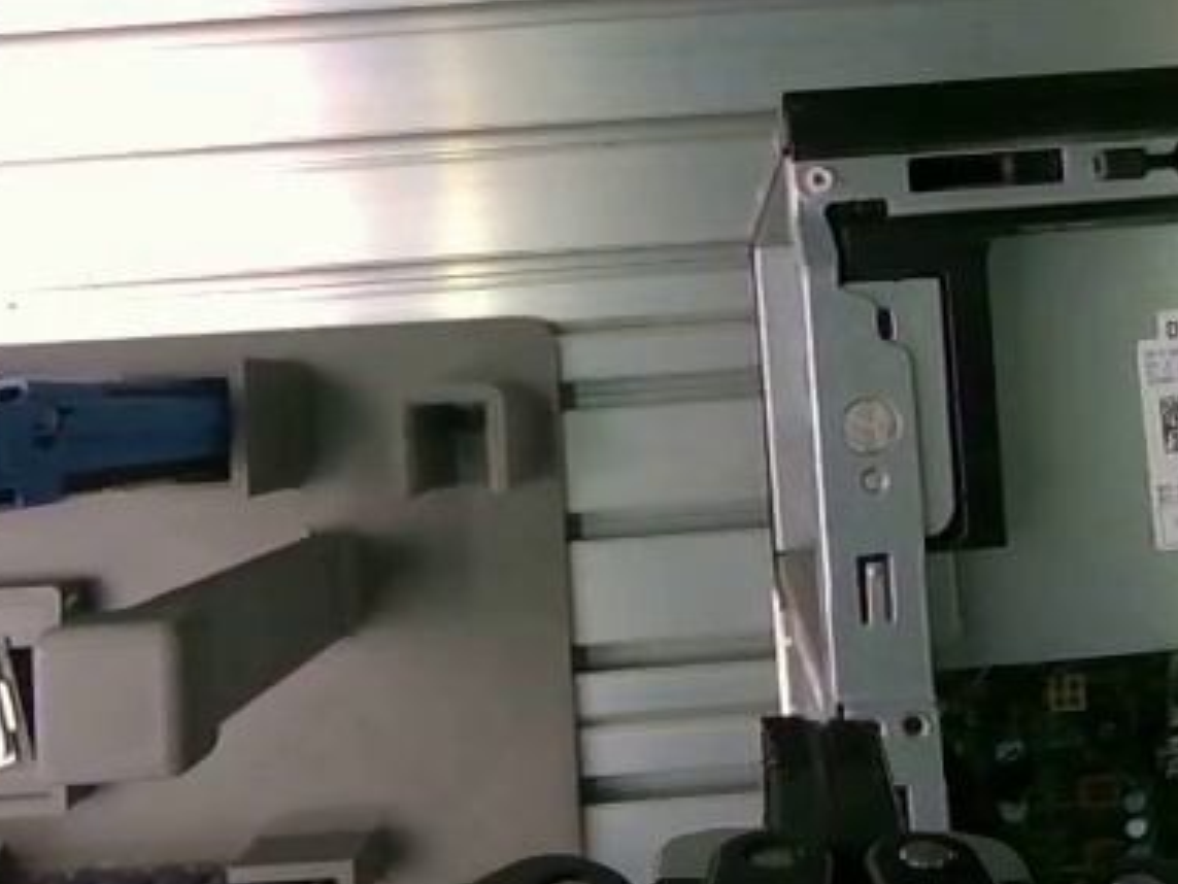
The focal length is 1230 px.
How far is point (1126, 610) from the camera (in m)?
0.216
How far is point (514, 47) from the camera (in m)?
0.378
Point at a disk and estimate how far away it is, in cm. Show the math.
Position in the image: (63, 440)
Edge pixels: (61, 383), (70, 497)
Size in pixels = sqrt((70 - 61)^2 + (497 - 383)^2) = 114 px
True size ≈ 2.4 cm
Distance from the camera = focal length * true size / size in pixels = 1230 * 2.4 / 114 = 25.9 cm
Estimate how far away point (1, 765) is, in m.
0.345
